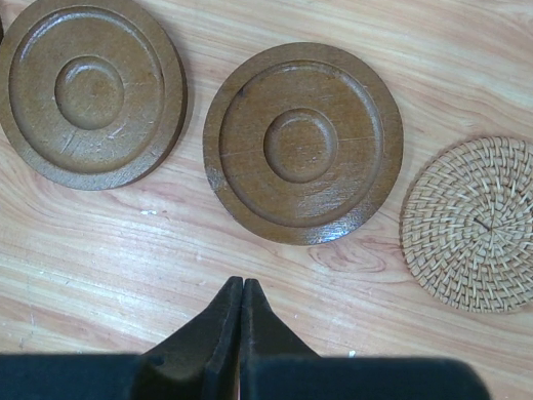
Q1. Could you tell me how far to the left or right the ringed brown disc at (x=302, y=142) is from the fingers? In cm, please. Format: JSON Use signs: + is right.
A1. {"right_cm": 3.0}

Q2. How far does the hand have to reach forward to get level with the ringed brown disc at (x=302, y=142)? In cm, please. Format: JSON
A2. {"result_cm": 10.2}

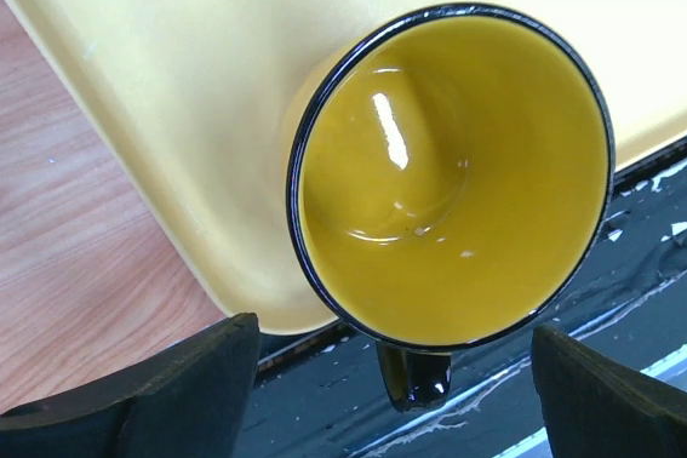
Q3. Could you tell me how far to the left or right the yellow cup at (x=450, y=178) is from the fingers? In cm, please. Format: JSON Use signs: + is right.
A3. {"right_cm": 2.1}

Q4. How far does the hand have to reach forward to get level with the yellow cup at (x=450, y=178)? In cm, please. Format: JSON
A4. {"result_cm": 7.0}

